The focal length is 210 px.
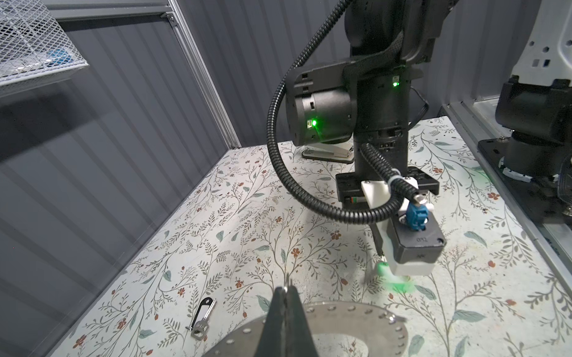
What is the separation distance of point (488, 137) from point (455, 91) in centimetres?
19.9

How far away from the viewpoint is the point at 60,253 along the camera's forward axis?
0.399 m

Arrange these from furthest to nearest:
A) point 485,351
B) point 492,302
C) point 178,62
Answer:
point 178,62
point 492,302
point 485,351

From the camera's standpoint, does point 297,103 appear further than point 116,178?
No

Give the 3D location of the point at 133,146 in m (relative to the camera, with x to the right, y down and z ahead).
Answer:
(-0.392, -0.078, 0.530)

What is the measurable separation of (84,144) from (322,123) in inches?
20.70

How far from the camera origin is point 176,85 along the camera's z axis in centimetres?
66.0

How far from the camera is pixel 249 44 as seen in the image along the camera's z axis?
0.645m

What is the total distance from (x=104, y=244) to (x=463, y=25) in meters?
0.951

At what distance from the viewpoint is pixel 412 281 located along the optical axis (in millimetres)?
272

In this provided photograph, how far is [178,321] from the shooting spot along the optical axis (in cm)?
32.7

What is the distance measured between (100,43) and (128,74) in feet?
0.233

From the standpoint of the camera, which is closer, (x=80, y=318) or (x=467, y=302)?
(x=467, y=302)

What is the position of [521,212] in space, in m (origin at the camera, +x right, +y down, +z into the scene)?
(0.337, 0.045, 0.298)

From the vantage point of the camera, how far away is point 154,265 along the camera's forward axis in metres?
0.442

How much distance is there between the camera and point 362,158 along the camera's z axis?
0.752 feet

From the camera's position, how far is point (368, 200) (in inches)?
8.36

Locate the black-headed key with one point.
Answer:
(201, 314)
